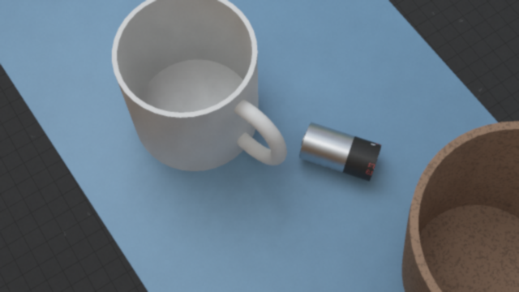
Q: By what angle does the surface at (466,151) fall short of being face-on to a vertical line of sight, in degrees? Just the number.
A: 84
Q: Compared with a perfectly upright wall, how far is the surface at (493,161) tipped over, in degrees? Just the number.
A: 7
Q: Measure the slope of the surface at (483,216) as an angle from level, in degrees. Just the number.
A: 0
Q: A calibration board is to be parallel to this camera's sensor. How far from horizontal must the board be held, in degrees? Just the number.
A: 23
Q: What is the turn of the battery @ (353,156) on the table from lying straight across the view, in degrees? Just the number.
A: 20
